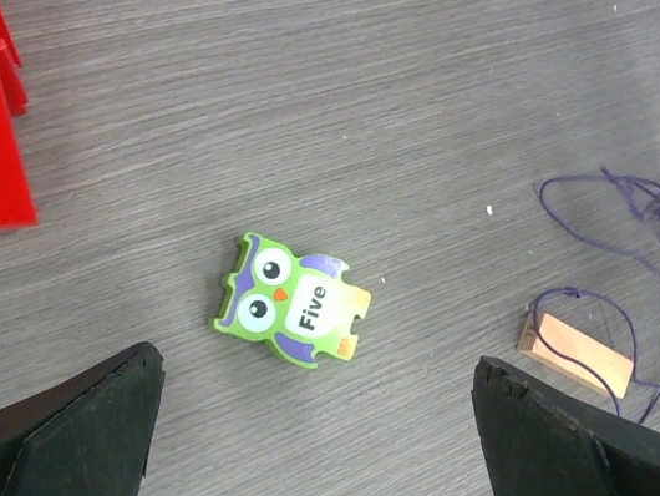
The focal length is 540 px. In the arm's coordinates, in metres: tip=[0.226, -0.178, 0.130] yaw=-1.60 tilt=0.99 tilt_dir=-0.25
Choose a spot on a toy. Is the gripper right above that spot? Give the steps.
Toy: pixel (293, 305)
Going straight down, the gripper lands at: (239, 355)
Gap right in the image ≈ 0.021 m
Gap up in the image ≈ 0.024 m
Image right, in the arm's axes = (cos(yaw), sin(yaw)) = (cos(-1.60), sin(-1.60)) = (-0.029, -1.000)
Image up, in the arm's axes = (-sin(yaw), cos(yaw)) = (1.000, -0.029)
Move = gap right × image right + gap up × image up = 0.021 × (-0.029, -1.000) + 0.024 × (1.000, -0.029) = (0.023, -0.022) m
Target = tip + move = (0.226, -0.178) + (0.023, -0.022) = (0.249, -0.200) m
Length of the move = √(0.023² + (-0.022)²) = 0.032 m
Lined up (within 0.02 m)? 0.032 ≥ 0.02, so no
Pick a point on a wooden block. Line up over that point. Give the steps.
Wooden block: pixel (567, 339)
Going straight down, the gripper lands at: (239, 355)
Gap right in the image ≈ 0.188 m
Gap up in the image ≈ 0.008 m
Image right, in the arm's axes = (cos(yaw), sin(yaw)) = (cos(-1.60), sin(-1.60)) = (-0.029, -1.000)
Image up, in the arm's axes = (-sin(yaw), cos(yaw)) = (1.000, -0.029)
Move = gap right × image right + gap up × image up = 0.188 × (-0.029, -1.000) + 0.008 × (1.000, -0.029) = (0.003, -0.188) m
Target = tip + move = (0.226, -0.178) + (0.003, -0.188) = (0.229, -0.366) m
Length of the move = √(0.003² + (-0.188)²) = 0.188 m
Already lined up (within 0.02 m)? 0.188 ≥ 0.02, so no
